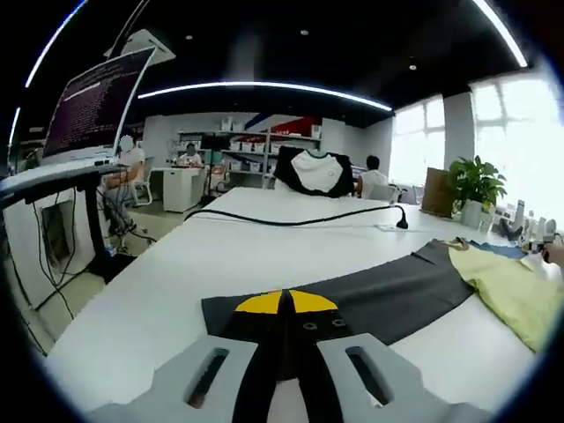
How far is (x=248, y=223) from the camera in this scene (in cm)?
37.3

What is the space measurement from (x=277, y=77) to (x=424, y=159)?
3287mm

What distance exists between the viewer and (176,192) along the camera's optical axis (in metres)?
2.751

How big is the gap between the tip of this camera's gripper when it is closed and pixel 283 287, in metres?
0.059

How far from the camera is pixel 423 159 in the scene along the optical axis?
2.730 meters

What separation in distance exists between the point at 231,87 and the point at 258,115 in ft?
4.556

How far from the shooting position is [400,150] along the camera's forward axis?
3466 millimetres

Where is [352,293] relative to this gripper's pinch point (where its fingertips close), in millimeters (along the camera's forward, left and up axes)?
(45, -69, -37)

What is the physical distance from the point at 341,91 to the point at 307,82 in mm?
768

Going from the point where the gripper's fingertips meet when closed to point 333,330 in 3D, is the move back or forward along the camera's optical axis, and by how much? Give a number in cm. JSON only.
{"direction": "back", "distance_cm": 5.8}

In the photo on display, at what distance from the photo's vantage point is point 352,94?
326.9cm

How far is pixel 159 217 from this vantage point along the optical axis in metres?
2.532

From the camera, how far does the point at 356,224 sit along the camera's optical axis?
44.9cm

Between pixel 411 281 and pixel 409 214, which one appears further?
pixel 409 214

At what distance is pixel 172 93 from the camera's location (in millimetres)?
3535

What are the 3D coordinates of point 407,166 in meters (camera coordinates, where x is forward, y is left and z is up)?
(3.232, -2.493, 0.880)

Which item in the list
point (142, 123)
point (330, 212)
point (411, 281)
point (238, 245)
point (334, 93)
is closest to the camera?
point (411, 281)

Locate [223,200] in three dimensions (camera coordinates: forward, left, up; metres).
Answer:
(0.573, 0.210, 0.028)

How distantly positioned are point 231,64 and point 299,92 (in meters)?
1.901

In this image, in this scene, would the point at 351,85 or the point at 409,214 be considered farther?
the point at 351,85

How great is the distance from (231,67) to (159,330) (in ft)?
12.569

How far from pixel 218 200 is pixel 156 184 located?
11.751 ft

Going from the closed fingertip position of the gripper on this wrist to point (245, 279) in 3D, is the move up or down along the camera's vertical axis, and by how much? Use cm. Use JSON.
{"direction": "down", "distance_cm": 2.4}

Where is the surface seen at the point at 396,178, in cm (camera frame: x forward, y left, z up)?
(365.2, -243.5, 69.3)

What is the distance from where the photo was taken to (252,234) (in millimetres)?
312

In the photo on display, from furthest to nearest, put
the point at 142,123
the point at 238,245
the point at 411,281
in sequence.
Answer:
1. the point at 142,123
2. the point at 238,245
3. the point at 411,281

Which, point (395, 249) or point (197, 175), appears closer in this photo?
point (395, 249)
